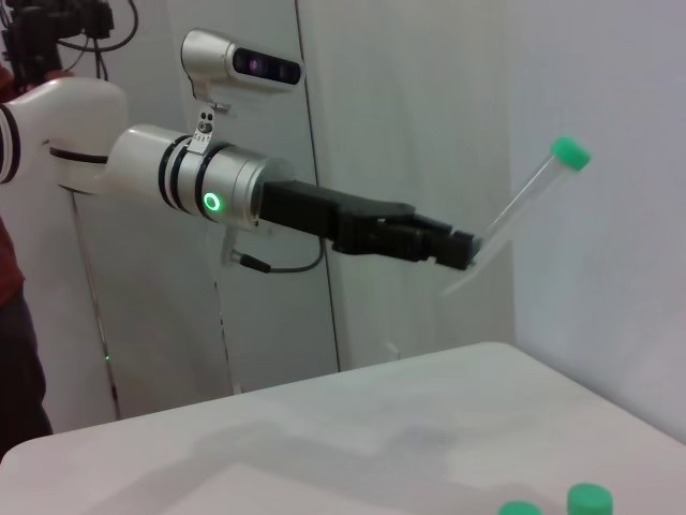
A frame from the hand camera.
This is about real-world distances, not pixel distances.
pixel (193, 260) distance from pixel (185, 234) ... 0.09 metres
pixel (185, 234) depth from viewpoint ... 2.05 metres
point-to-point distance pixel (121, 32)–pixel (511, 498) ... 1.80 metres
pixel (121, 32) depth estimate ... 1.91 metres
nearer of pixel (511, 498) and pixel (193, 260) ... pixel (511, 498)
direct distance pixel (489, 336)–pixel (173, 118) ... 1.28 metres
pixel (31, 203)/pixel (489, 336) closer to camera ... pixel (489, 336)
